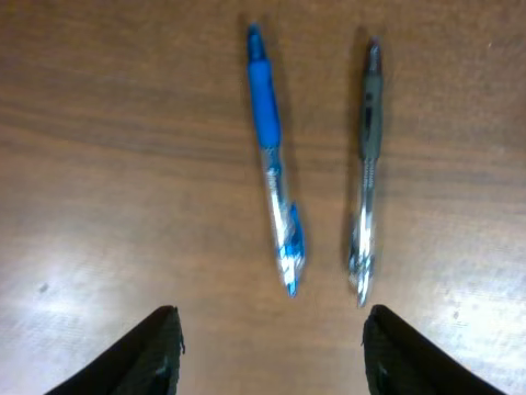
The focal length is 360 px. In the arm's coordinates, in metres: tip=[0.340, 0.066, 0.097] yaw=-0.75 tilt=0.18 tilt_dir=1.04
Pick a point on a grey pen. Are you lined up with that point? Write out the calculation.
Grey pen: at (362, 251)
Spot straight below the gripper: (285, 208)
Offset right in the image ≈ 0.043 m
Offset up in the image ≈ -0.023 m
Image right, in the arm's axes = (cos(yaw), sin(yaw)) = (cos(-0.75), sin(-0.75)) = (0.732, -0.682)
Image up, in the arm's axes = (-sin(yaw), cos(yaw)) = (0.682, 0.732)
Move = offset right × image right + offset up × image up = 0.043 × (0.732, -0.682) + (-0.023) × (0.682, 0.732) = (0.016, -0.046) m
New position = tip + move = (0.340, 0.066) + (0.016, -0.046) = (0.356, 0.020) m
Distance to move = √(0.016² + (-0.046)²) = 0.049 m
Lined up (within 0.02 m)? 0.049 ≥ 0.02, so no
